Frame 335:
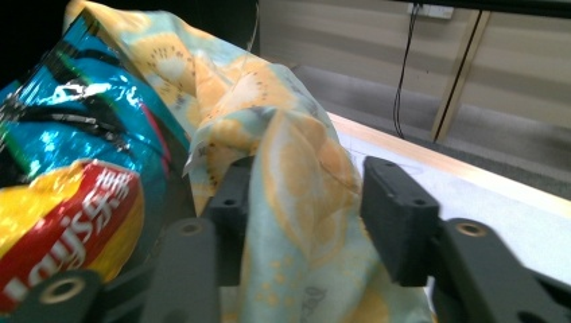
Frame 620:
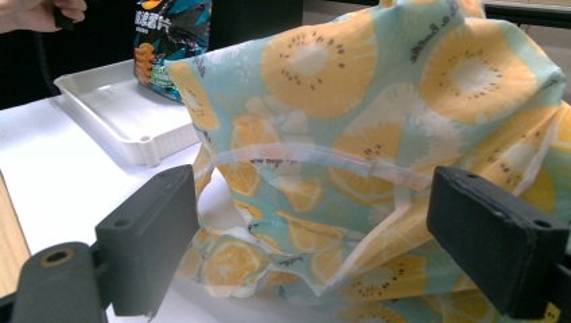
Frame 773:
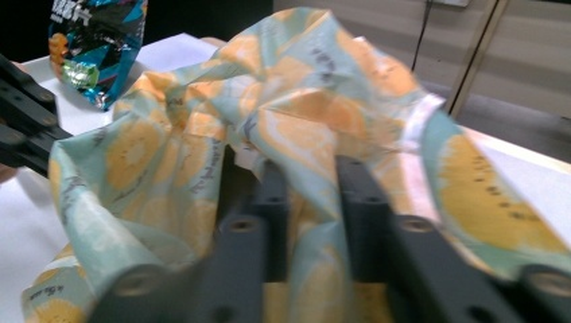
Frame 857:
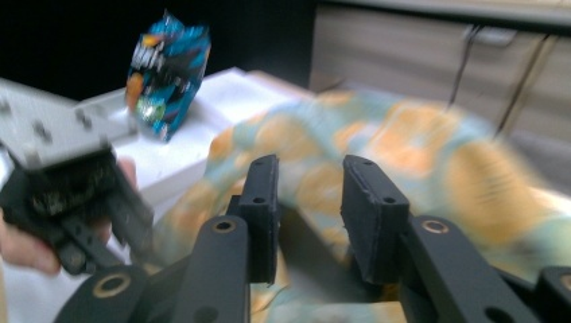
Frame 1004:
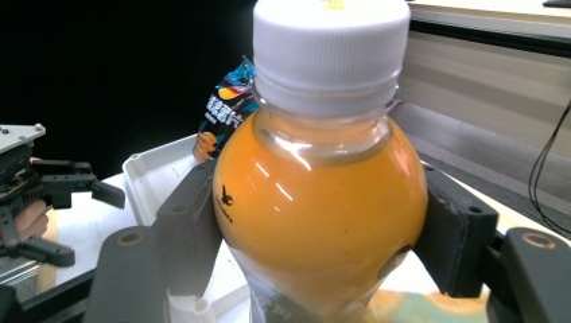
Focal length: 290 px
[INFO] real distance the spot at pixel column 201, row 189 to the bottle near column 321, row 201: 38 mm
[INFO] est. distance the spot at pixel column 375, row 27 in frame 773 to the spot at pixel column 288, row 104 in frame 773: 1469 mm
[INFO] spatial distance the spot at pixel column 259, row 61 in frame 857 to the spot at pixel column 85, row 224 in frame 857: 1169 mm
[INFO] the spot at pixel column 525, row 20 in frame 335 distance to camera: 1044 mm
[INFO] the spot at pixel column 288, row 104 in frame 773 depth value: 131 mm
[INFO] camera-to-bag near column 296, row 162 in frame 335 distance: 83 mm
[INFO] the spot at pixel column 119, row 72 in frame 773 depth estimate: 440 mm
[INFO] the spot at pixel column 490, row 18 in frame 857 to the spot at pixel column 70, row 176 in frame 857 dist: 1123 mm
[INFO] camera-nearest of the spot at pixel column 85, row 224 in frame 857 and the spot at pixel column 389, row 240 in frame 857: the spot at pixel column 389, row 240 in frame 857
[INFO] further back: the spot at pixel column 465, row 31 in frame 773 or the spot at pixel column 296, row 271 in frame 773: the spot at pixel column 465, row 31 in frame 773
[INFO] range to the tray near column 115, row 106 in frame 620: 493 mm
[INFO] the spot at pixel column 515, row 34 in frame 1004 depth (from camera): 870 mm
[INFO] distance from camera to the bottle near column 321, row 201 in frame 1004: 66 mm
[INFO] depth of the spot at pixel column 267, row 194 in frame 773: 82 mm
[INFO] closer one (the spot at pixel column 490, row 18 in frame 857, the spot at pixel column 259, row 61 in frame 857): the spot at pixel column 490, row 18 in frame 857
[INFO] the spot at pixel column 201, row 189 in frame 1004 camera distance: 85 mm
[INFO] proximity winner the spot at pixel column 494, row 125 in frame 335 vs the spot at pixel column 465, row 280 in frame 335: the spot at pixel column 465, row 280 in frame 335
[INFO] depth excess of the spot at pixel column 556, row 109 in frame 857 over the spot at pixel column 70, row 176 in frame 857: 959 mm
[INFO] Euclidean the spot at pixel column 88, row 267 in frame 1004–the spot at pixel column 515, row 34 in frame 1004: 1182 mm
